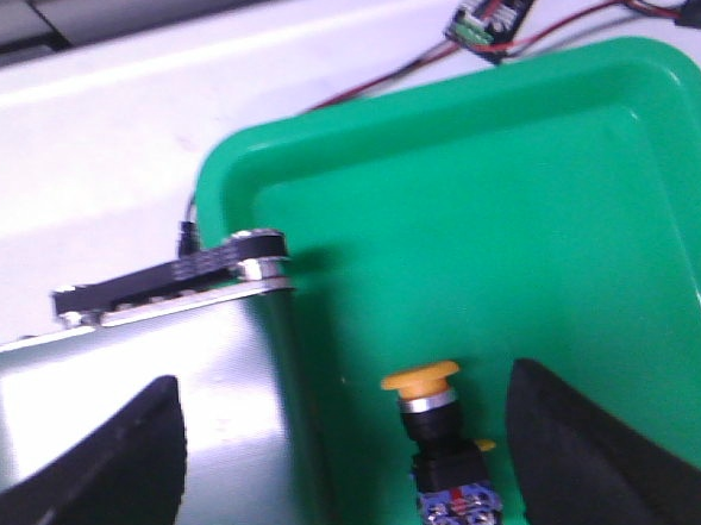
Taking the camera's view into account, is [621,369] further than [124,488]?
Yes

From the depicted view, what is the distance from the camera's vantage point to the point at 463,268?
1.010ft

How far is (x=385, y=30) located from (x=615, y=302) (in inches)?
7.65

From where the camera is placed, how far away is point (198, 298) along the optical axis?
9.55 inches

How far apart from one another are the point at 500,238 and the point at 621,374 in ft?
0.290

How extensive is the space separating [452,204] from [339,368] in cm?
10.5

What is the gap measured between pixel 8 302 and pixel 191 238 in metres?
0.105

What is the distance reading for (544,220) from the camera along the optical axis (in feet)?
1.018

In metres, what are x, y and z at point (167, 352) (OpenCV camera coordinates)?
(-0.075, 0.037, 0.240)

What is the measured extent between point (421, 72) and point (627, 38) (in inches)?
4.03

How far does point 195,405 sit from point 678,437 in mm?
229

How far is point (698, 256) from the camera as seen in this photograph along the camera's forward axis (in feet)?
0.981

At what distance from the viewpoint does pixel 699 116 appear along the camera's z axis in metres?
0.283

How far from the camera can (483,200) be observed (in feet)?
1.029

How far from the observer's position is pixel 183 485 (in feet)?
0.359

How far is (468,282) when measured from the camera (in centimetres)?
30.6

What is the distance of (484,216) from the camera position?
1.024 ft

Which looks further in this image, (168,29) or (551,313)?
(168,29)

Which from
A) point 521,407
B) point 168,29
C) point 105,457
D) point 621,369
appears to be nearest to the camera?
point 105,457

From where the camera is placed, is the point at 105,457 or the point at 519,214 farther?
the point at 519,214

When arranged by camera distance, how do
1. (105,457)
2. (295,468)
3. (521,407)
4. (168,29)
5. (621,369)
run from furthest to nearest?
(168,29) > (621,369) > (295,468) > (521,407) > (105,457)

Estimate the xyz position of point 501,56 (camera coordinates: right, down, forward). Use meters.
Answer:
(0.081, -0.111, 0.317)

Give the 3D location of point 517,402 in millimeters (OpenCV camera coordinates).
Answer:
(30, 26, 108)
